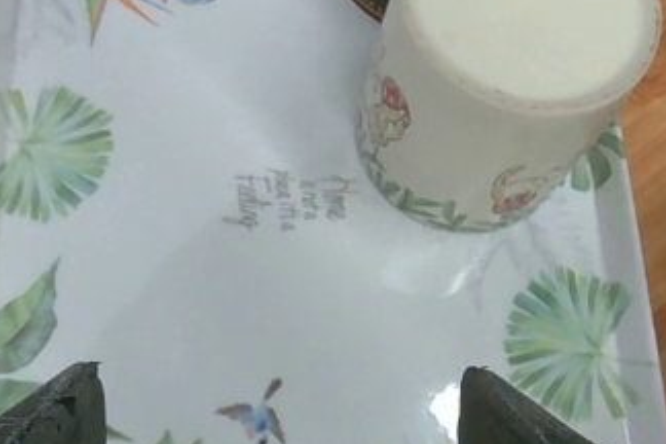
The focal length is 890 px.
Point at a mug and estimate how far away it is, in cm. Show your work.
Location: (516, 48)
Edge pixels: (382, 23), (625, 95)
Size in pixels = sqrt((625 - 382)^2 + (95 - 23)^2) = 253 px
Physical size ≈ 9.4 cm
Distance = focal length * physical size / size in pixels = 890 * 9.4 / 253 = 33.1 cm
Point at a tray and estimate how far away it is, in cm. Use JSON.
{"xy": [190, 251], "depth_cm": 41.1}
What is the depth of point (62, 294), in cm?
40.1
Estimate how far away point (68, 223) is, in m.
0.413
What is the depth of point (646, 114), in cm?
45.5
